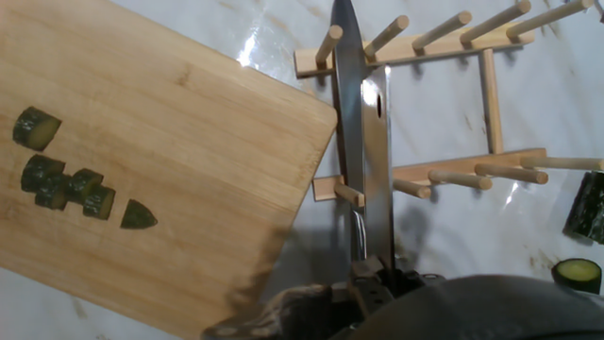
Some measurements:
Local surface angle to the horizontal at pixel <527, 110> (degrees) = 0
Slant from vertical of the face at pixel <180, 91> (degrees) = 89
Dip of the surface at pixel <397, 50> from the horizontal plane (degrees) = 1
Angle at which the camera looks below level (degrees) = 84
